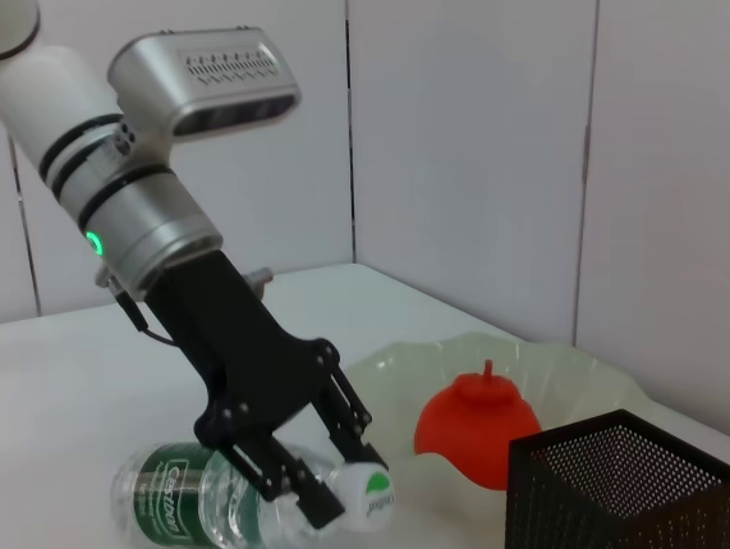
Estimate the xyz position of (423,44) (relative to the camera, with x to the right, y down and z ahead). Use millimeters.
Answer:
(63, -248, 842)

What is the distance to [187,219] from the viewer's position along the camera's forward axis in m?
0.367

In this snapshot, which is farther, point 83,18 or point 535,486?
point 83,18

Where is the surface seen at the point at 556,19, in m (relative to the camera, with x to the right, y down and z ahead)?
(0.164, -0.218, 0.674)

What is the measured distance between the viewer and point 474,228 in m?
0.822

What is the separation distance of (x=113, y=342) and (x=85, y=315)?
10.0 cm

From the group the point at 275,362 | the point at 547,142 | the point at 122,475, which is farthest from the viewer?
the point at 547,142

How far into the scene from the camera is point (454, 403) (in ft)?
1.673

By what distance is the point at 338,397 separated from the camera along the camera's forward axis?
1.271ft

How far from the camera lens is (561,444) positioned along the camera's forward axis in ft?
1.218

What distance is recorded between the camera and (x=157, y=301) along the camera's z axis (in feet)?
1.175

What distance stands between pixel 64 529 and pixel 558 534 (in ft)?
1.033

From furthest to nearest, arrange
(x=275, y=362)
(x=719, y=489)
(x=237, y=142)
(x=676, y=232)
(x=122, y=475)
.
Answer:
(x=237, y=142) → (x=676, y=232) → (x=122, y=475) → (x=275, y=362) → (x=719, y=489)

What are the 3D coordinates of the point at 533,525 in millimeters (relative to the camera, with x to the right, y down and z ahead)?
(75, 112, 347)

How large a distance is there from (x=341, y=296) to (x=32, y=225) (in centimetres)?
35.4

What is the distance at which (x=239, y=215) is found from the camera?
96.6 cm

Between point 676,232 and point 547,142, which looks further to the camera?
point 547,142

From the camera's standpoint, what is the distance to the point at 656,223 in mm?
620

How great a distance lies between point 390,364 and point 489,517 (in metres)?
0.171

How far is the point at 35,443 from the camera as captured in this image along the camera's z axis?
0.594m

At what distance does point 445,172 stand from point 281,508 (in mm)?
534

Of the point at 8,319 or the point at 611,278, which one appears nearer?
the point at 611,278

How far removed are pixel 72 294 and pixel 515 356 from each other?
1.778 feet
